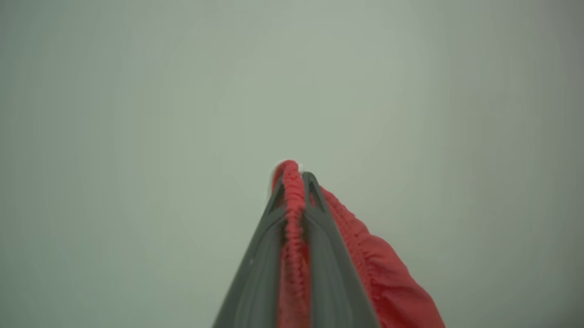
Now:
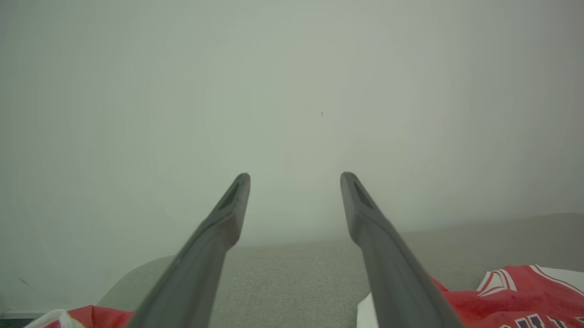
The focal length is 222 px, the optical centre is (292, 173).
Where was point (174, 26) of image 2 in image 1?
[183, 205]
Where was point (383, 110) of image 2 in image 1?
[418, 246]
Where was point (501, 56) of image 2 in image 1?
[522, 162]
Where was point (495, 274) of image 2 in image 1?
out of view
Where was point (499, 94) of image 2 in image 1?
[533, 199]
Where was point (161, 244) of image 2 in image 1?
out of view
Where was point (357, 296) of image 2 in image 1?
out of view
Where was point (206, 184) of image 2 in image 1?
out of view
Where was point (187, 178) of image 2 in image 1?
out of view
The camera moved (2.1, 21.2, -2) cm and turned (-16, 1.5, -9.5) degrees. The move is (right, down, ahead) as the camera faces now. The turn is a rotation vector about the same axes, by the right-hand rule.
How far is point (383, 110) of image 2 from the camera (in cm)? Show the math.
Match in image 1: (418, 246)
Lens distortion: small
Without the rotation = (418, 246) rotated by (16, -1.5, 9.5) degrees = (395, 199)
Disparity in y = 199 - 110 = 89 px
Pixels from centre = 199 - 173 = 26 px
Depth = (focal length * move down - pixels from centre * move ahead) / disparity = (222 * 21.2 - 26 * (-2)) / 89 = (4706.4 - (-52)) / 89 = 4758.4 / 89 = 53.5 cm
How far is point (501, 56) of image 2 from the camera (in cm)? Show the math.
Match in image 1: (522, 162)
Lens distortion: too large to triangulate
Depth ≈ 51.2 cm
